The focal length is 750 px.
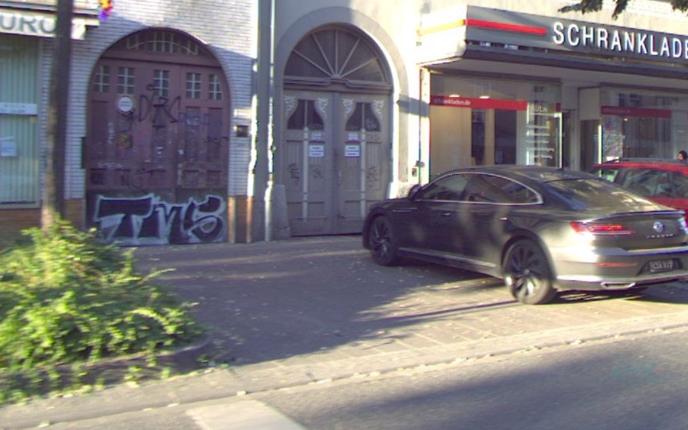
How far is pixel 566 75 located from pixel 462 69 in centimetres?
296

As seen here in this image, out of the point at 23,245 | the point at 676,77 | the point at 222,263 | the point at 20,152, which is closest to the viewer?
the point at 23,245

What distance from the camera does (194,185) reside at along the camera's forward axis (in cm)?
1276

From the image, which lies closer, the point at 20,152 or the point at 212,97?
the point at 20,152

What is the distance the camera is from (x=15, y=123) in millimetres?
11142

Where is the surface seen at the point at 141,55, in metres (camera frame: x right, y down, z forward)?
(-3.30, -2.50, 12.12)

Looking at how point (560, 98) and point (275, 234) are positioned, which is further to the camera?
point (560, 98)

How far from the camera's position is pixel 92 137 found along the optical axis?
11.9m

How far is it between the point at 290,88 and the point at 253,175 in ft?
5.63

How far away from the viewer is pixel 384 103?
14.5 metres

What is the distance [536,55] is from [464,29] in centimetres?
168

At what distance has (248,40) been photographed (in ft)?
41.6

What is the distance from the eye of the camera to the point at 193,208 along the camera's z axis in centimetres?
1284

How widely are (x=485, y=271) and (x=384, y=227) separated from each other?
5.23ft

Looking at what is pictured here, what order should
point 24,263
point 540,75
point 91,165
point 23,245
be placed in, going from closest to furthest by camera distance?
1. point 24,263
2. point 23,245
3. point 91,165
4. point 540,75

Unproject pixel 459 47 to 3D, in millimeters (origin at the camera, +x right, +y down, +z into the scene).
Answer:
(2036, -2849, 13135)

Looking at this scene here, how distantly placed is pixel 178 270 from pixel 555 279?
462 cm

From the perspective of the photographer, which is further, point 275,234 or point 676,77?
point 676,77

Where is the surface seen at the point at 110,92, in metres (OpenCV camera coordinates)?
(-3.73, -1.89, 11.93)

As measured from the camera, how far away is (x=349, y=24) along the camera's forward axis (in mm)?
13991

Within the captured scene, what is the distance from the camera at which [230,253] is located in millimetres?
11130

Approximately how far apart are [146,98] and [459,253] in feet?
19.6

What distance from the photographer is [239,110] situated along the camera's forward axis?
12750mm
